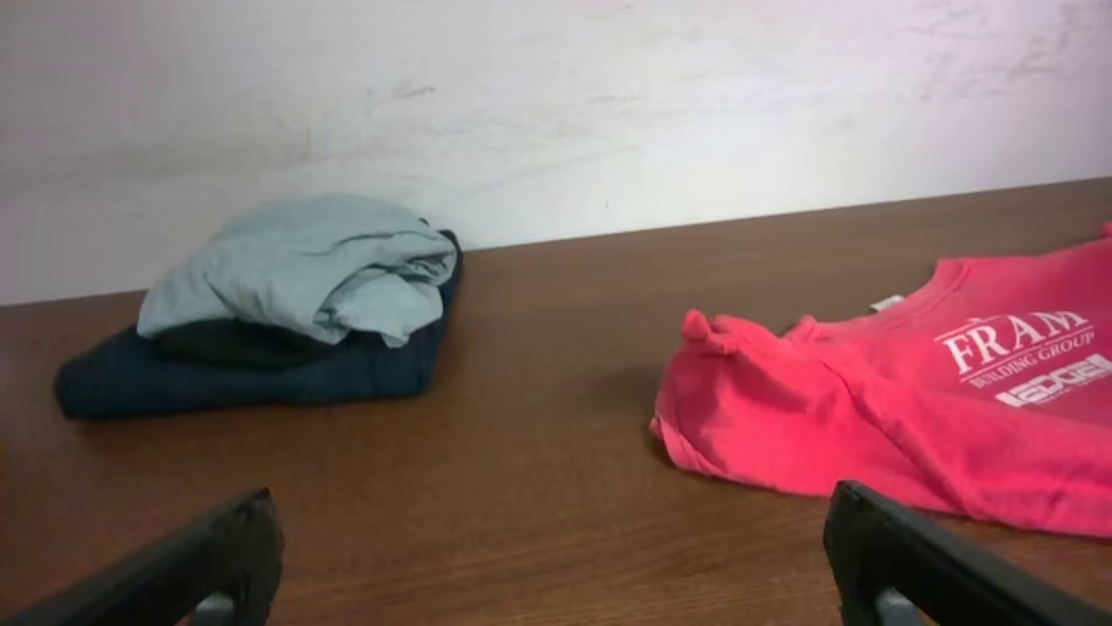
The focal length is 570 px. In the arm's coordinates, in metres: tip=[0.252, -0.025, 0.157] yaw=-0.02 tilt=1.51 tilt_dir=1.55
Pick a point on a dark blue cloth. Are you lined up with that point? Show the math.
Dark blue cloth: pixel (122, 381)
Where the gripper would land if lowered vertically: below the picture
Offset right in the picture ≈ -0.304 m
Offset up in the picture ≈ 0.241 m
Picture right, in the arm's axes = (cos(yaw), sin(yaw)) = (cos(-0.02), sin(-0.02)) = (1.000, -0.020)
Picture up, in the arm's axes = (-sin(yaw), cos(yaw)) = (0.020, 1.000)
Move = offset right × picture right + offset up × picture up = -0.304 × (1.000, -0.020) + 0.241 × (0.020, 1.000) = (-0.299, 0.247) m
Goal = tip + move = (0.252, -0.025) + (-0.299, 0.247) = (-0.047, 0.222) m
Distance to move = √((-0.299)² + 0.247²) = 0.388 m
Lined up (within 0.02 m)? 0.388 ≥ 0.02, so no
